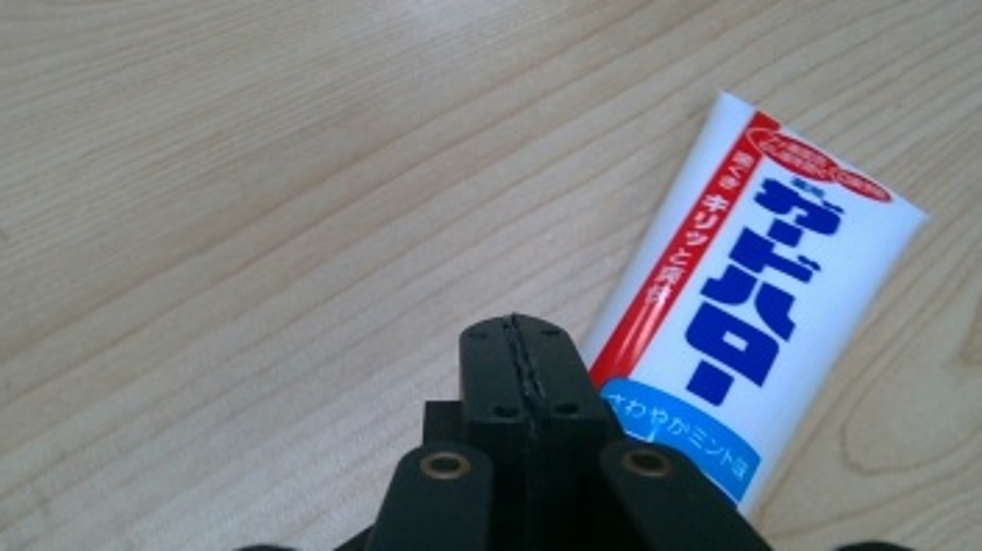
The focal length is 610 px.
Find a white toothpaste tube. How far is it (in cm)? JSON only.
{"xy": [777, 235], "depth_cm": 13.9}
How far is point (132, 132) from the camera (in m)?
0.17
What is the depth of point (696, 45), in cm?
17.9
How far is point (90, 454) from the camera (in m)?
0.14
